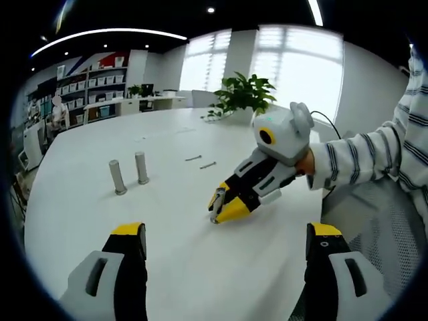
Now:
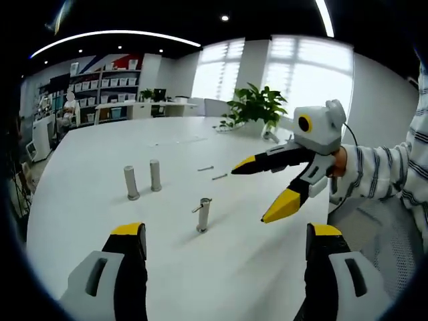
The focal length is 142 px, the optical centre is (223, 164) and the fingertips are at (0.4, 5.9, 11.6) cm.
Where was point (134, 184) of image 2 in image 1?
[121, 178]
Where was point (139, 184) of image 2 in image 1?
[125, 178]
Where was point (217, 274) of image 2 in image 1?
[213, 267]
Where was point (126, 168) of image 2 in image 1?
[111, 163]
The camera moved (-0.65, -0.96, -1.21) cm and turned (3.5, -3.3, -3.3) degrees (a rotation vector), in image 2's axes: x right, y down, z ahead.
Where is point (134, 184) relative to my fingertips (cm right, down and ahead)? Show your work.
In image 1: (121, 178)
Lens distortion: too large to triangulate
Depth by eye ≈ 22.6 cm
Right of the camera ≈ -16.6 cm
Down from the camera ≈ 3.8 cm
Offset = (right, down, depth) - fingertips = (-16.6, 3.8, 22.6) - (0.4, 5.9, 11.6) = (-17.0, -2.1, 11.0) cm
Would closing now pinch that exact spot? no
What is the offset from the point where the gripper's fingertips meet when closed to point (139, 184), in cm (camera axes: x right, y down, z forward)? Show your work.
In image 1: (125, 178)
Lens distortion: too large to triangulate
Depth by eye ≈ 27.2 cm
Right of the camera ≈ -18.6 cm
Down from the camera ≈ 4.6 cm
Offset = (right, down, depth) - fingertips = (-18.6, 4.6, 27.2) - (0.4, 5.9, 11.6) = (-19.0, -1.3, 15.6) cm
Would closing now pinch that exact spot? no
